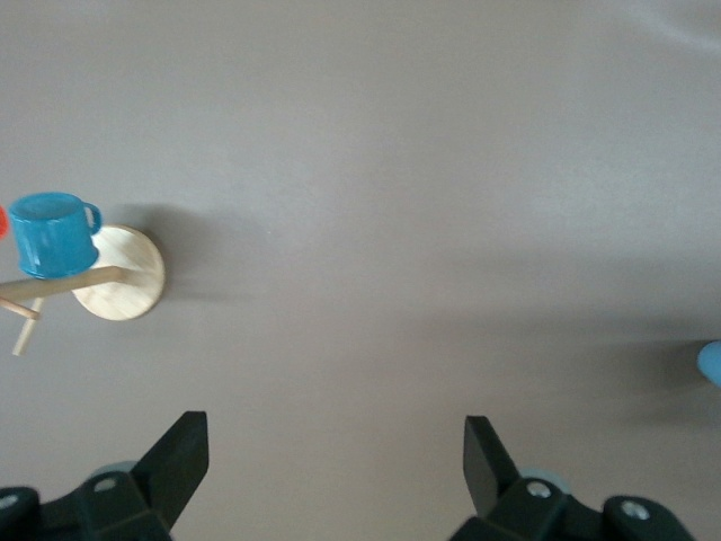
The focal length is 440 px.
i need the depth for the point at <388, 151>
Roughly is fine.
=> About 57 centimeters from the camera.
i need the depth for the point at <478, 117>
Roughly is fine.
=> About 56 centimeters from the camera.
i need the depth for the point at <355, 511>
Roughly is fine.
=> About 63 centimeters from the camera.
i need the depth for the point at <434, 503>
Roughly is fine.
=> About 63 centimeters from the camera.
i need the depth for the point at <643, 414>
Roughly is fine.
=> About 60 centimeters from the camera.
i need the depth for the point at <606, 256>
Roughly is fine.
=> About 58 centimeters from the camera.
